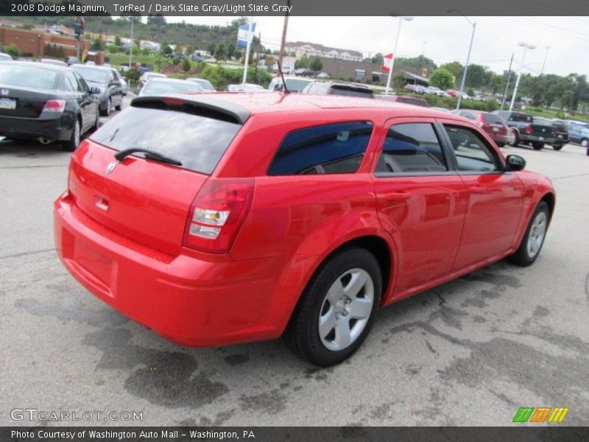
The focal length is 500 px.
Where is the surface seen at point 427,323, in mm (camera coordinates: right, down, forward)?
(1016, 785, 3832)

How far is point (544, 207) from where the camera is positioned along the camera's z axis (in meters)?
5.39

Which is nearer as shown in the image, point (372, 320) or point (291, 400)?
point (291, 400)

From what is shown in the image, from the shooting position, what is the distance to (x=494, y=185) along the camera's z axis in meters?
4.23

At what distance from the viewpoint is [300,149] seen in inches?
110

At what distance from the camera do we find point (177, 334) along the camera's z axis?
2.48 m

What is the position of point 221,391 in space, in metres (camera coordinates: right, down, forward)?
(-0.40, 0.94, 2.75)

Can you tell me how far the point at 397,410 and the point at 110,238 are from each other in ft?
6.06

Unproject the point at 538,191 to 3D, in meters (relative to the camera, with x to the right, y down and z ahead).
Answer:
(2.46, -0.30, 5.04)

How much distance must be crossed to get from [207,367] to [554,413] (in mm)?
2020

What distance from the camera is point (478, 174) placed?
4.10 meters

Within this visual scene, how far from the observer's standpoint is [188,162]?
262cm

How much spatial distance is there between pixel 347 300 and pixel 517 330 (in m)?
1.64

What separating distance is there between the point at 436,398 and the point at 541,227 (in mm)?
3357

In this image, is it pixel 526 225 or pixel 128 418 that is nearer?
pixel 128 418

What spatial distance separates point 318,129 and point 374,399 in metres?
1.56

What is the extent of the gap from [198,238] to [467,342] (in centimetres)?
220

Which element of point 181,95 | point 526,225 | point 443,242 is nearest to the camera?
point 181,95

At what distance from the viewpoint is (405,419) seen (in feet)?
8.75

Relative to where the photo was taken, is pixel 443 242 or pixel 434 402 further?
pixel 443 242

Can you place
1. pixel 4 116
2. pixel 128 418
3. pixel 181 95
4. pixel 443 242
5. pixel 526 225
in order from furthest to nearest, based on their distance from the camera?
pixel 4 116, pixel 526 225, pixel 443 242, pixel 181 95, pixel 128 418

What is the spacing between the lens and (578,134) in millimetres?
34344

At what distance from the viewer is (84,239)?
291 cm
